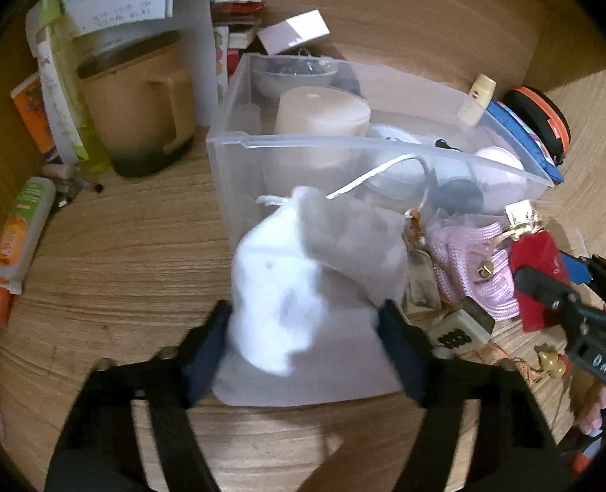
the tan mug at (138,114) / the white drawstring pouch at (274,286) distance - 6.1 inches.
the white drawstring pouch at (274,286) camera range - 3.5 inches.
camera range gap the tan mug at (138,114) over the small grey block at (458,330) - 1.0 inches.
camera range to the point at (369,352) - 3.8 inches.
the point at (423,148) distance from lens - 3.9 inches.
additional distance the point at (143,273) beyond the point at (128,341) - 1.0 inches.
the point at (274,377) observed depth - 3.8 inches.
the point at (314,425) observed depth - 3.7 inches.
